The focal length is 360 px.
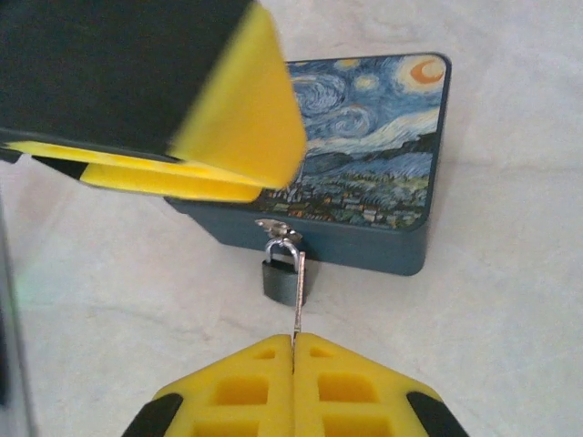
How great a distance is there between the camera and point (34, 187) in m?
0.433

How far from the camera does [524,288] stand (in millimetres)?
214

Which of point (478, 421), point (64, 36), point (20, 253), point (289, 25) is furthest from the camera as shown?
point (289, 25)

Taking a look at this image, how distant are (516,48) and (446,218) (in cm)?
17.2

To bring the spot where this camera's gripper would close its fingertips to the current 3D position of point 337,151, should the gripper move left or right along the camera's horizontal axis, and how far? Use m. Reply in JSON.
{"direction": "right", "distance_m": 0.028}

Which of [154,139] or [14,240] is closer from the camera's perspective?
[154,139]

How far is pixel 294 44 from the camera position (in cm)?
39.9

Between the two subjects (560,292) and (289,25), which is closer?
(560,292)

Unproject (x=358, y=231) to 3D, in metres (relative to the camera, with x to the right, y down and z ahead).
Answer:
(0.038, 0.006, 0.190)

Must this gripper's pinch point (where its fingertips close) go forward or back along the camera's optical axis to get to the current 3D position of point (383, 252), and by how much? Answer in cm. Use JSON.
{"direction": "forward", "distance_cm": 11.5}

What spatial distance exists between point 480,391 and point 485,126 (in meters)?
0.190

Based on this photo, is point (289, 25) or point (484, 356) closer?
point (484, 356)

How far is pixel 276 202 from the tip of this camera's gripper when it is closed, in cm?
12.6

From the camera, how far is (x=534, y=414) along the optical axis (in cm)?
18.5

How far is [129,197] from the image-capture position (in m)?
0.368

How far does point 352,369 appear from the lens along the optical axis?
0.234ft

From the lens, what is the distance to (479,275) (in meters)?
0.225

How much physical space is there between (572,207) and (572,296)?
59 millimetres

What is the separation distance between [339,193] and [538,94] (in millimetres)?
197

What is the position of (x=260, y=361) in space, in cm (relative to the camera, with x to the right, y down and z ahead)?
(-0.6, 3.0, 7.5)

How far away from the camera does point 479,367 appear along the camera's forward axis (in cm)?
20.3

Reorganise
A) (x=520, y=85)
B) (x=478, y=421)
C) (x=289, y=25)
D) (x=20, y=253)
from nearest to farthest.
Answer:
1. (x=478, y=421)
2. (x=520, y=85)
3. (x=20, y=253)
4. (x=289, y=25)

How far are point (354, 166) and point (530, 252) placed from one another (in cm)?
12.6

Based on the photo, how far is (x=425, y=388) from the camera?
0.064 m

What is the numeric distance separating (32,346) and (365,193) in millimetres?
323

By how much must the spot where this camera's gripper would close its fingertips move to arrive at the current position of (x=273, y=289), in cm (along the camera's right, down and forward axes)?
(-1.1, 1.4, 15.5)

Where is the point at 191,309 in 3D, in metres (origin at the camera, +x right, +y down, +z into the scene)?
(-0.075, 0.071, 0.281)
